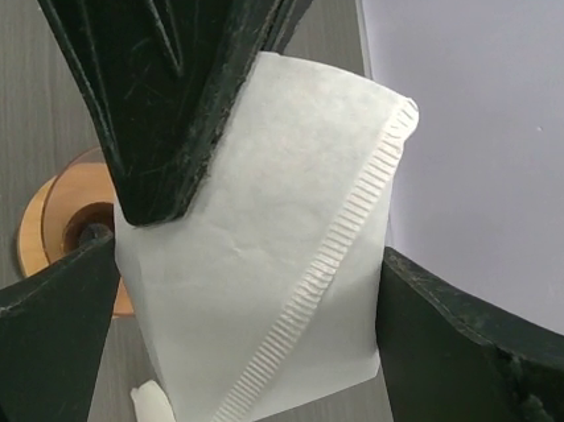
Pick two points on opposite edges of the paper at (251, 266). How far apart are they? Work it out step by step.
Real size ~ 6.7 cm
Endpoints: (116, 245), (377, 286)
Size in pixels = sqrt((377 - 116)**2 + (286 - 245)**2) = 264 px
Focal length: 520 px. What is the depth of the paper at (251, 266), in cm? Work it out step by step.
Distance = focal length * real size / size in pixels = 520 * 6.7 / 264 = 13.2 cm
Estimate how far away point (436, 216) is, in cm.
74.2
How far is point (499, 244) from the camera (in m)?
0.665
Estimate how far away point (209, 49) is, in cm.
10.6
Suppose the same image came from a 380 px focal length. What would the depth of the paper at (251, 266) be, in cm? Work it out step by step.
Distance = focal length * real size / size in pixels = 380 * 6.7 / 264 = 9.6 cm
